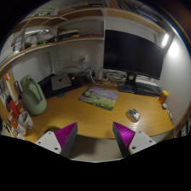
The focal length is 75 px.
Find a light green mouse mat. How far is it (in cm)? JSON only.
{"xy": [99, 96], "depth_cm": 57.8}
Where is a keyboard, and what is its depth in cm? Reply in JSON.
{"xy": [141, 87], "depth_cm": 60.3}
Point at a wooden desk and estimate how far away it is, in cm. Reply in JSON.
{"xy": [81, 115], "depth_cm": 43.4}
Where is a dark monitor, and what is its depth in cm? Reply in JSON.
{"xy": [132, 54], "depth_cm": 45.2}
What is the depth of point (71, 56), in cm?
77.9
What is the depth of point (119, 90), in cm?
64.2
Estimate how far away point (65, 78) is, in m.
0.692
